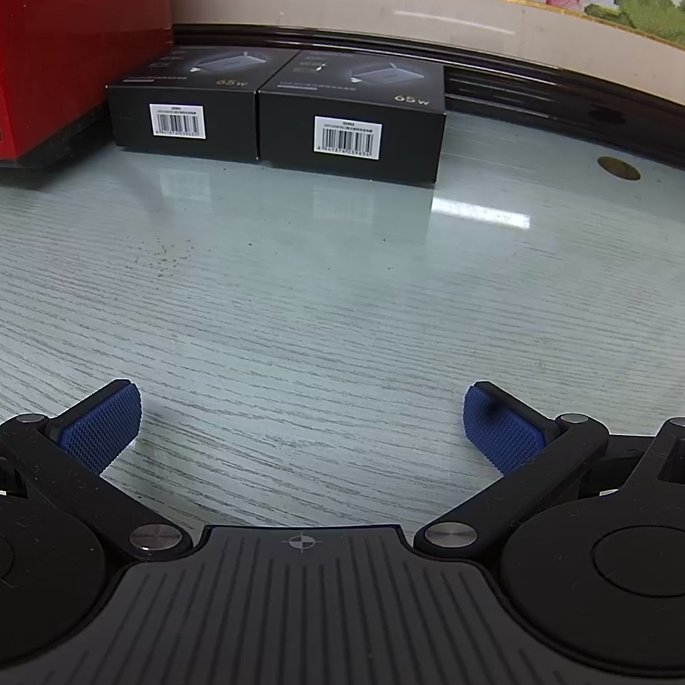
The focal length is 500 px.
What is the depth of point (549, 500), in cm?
6.7
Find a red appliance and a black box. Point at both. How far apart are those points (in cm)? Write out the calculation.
Red appliance: pixel (8, 27), depth ≈ 20.8 cm
Black box: pixel (358, 114), depth ≈ 25.5 cm
Gap in the image plane ≈ 19.1 cm
Depth gap = 25.5 − 20.8 = 4.7 cm
Total distance = √(gap in the image plane² + depth gap²) = √(19.1² + 4.7²) = 19.7 cm
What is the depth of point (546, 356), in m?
0.177
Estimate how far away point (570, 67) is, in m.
0.322
